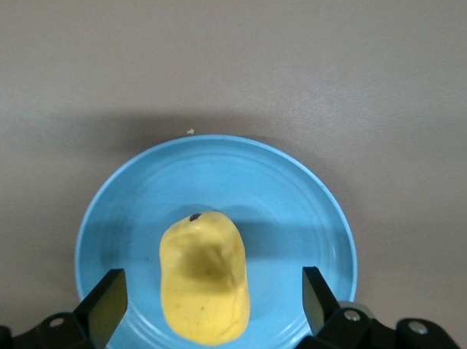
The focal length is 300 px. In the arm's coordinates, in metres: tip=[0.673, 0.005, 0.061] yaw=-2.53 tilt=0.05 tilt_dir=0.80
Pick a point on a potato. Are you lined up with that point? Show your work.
Potato: pixel (204, 287)
Going straight down, the gripper lands at: (217, 258)
Gap right in the picture ≈ -0.008 m
Gap up in the picture ≈ -0.017 m
Picture right, in the arm's axes = (cos(yaw), sin(yaw)) = (cos(-2.53), sin(-2.53)) = (-0.819, -0.574)
Picture up, in the arm's axes = (-sin(yaw), cos(yaw)) = (0.574, -0.819)
Move = gap right × picture right + gap up × picture up = -0.008 × (-0.819, -0.574) + (-0.017) × (0.574, -0.819) = (-0.003, 0.019) m
New position = tip + move = (0.673, 0.005) + (-0.003, 0.019) = (0.670, 0.024) m
Length of the move = √((-0.003)² + 0.019²) = 0.019 m
Lined up (within 0.02 m)? 0.019 < 0.02, so yes
